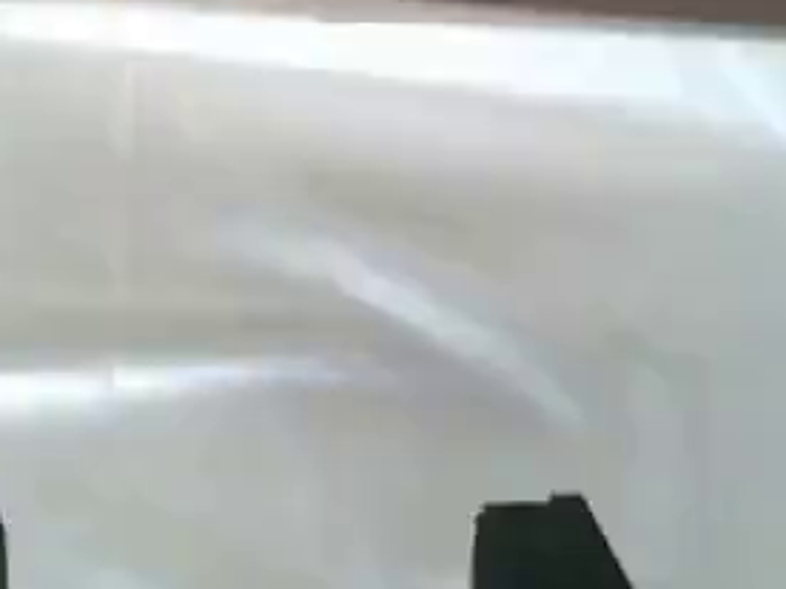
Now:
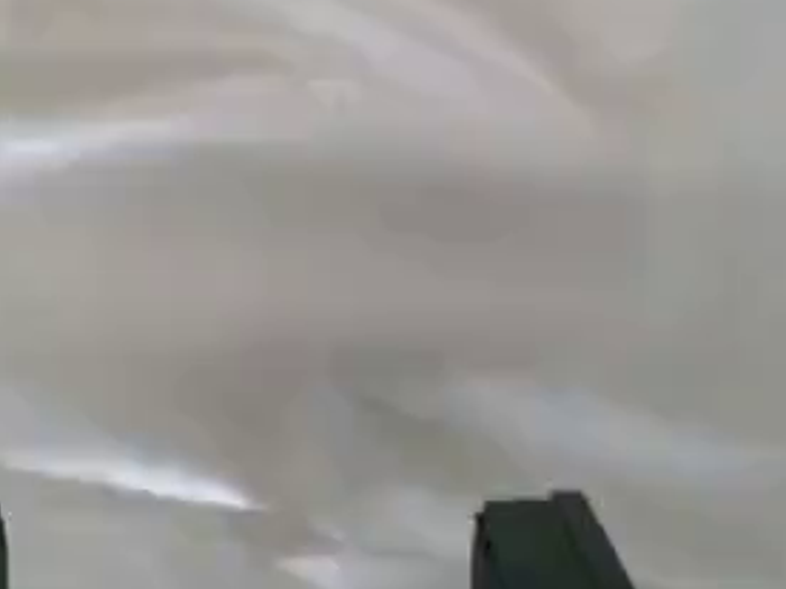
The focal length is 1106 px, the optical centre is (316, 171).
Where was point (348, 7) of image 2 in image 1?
[397, 287]
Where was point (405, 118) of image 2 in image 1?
[440, 375]
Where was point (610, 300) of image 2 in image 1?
[603, 526]
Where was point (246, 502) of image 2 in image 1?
out of view
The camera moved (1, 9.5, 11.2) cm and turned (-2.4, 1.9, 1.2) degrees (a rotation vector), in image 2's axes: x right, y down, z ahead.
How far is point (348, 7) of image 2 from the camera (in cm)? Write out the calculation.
Same point in image 1: (397, 287)
Lens distortion: small
Corrected for the turn = (397, 287) rotated by (2.4, -1.9, -1.2) degrees = (362, 239)
Parallax in y = 239 − 7 = 232 px
Pixels from centre = 239 − 171 = 68 px
Depth = (focal length × move down − pixels from centre × move ahead) ÷ parallax = (1106 × 9.5 − 68 × 11.2) ÷ 232 = (10507 − 761.6) ÷ 232 = 9745.4 ÷ 232 = 42.0 cm
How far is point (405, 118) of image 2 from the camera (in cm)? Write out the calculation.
Same point in image 1: (440, 375)
Lens distortion: small
Corrected for the turn = (440, 375) rotated by (2.4, -1.9, -1.2) degrees = (406, 325)
Parallax in y = 325 − 118 = 207 px
Pixels from centre = 325 − 171 = 154 px
Depth = (focal length × move down − pixels from centre × move ahead) ÷ parallax = (1106 × 9.5 − 154 × 11.2) ÷ 207 = (10507 − 1724.8) ÷ 207 = 8782.2 ÷ 207 = 42.4 cm
